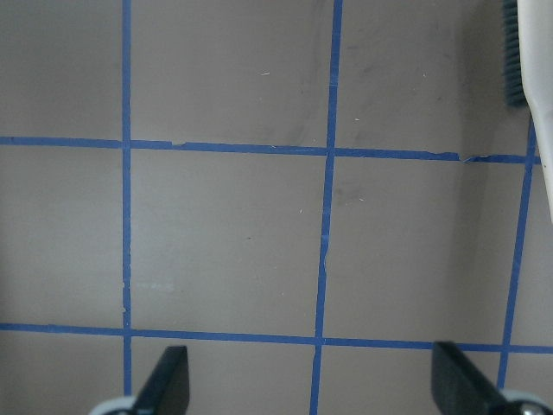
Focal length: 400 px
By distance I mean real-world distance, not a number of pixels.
> Please estimate how far the spot at pixel (81, 292) lies from the spot at pixel (286, 361). Use a full sentence.
The straight-line distance between the spot at pixel (81, 292) and the spot at pixel (286, 361) is 27.4 centimetres.
> Roughly how far is the spot at pixel (185, 79) from the spot at pixel (314, 238) in the actual scene? Use a full sentence.
Measured point to point, the spot at pixel (185, 79) and the spot at pixel (314, 238) are 24.3 centimetres apart.
> From this vantage point, how far off is the spot at pixel (359, 30)? Use a full sentence.
The range from the camera to the spot at pixel (359, 30) is 45.7 centimetres.
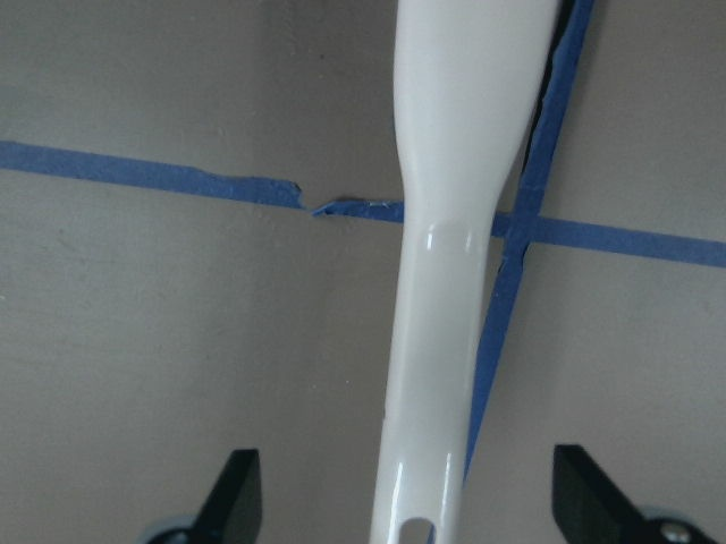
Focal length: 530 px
> Please estimate how far the spot at pixel (396, 354) lies from the spot at pixel (26, 32). Use a full sentence.
The straight-line distance between the spot at pixel (396, 354) and the spot at pixel (26, 32) is 16.1 centimetres.
> Roughly how far is the spot at pixel (477, 266) from the spot at pixel (703, 316) in the actual scene? Use a full sentence.
Measured point to point, the spot at pixel (477, 266) and the spot at pixel (703, 316) are 11.8 centimetres apart.
> From this vantage point, how far off is the spot at pixel (213, 339)? Use a full sentence.
The range from the camera to the spot at pixel (213, 339) is 21.4 centimetres.
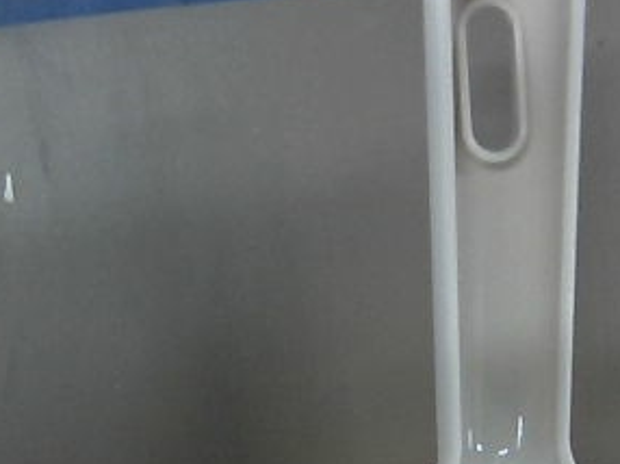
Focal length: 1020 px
> Please estimate how far the spot at pixel (274, 415) lies from the spot at pixel (391, 20). Use a full sentence.
The straight-line distance between the spot at pixel (274, 415) and the spot at pixel (391, 20) is 11.7 centimetres.
> Roughly how far is the spot at pixel (256, 48) from the spot at pixel (217, 66) in the actual scene? Use a full sentence.
Measured point to point, the spot at pixel (256, 48) and the spot at pixel (217, 66) are 1.2 centimetres apart.
> From this vantage point, how far off is the spot at pixel (256, 48)? Use a full sentence.
The range from the camera to the spot at pixel (256, 48) is 29.0 centimetres.
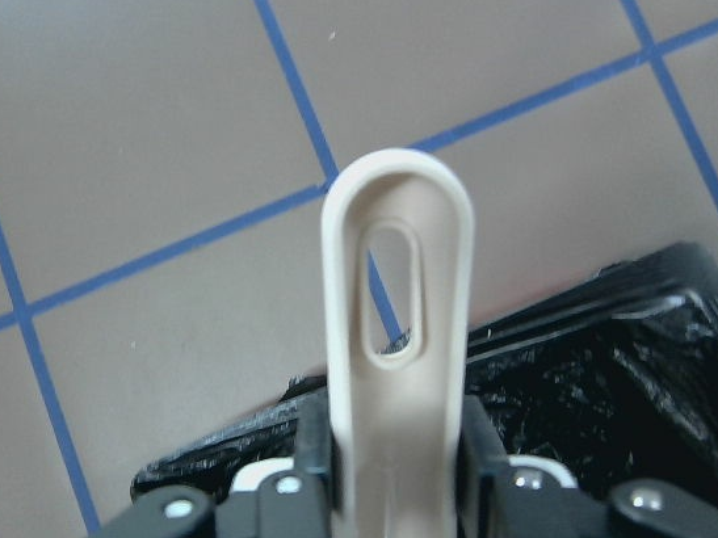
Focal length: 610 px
> Please estimate how far the spot at pixel (250, 340) lies from the spot at pixel (24, 33). Use a full sentence.
The straight-line distance between the spot at pixel (250, 340) and the spot at pixel (24, 33) is 28.5 centimetres.
> Roughly how far is the spot at pixel (456, 332) from the spot at pixel (701, 303) in the actual scene? Use a full sentence.
Measured point to point, the spot at pixel (456, 332) and the spot at pixel (701, 303) are 22.0 centimetres apart.
> From this vantage point, how far off is the spot at pixel (701, 303)? Use a full sentence.
The range from the camera to the spot at pixel (701, 303) is 30.6 centimetres.
